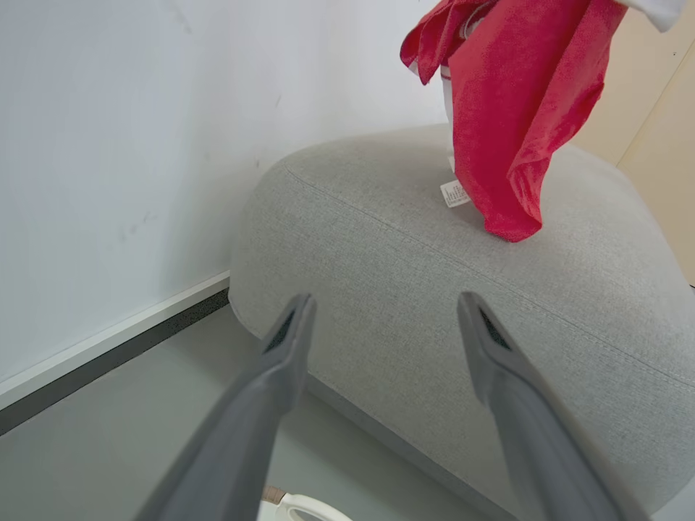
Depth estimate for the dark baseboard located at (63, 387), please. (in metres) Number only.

0.448

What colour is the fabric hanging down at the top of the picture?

The hanging fabric is mostly red.

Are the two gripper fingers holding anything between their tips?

No, there is nothing between the tips of the gripper fingers.

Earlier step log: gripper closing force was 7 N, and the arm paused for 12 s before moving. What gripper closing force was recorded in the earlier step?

The recorded gripper closing force was 7 N.

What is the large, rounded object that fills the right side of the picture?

A beanbag or padded seat

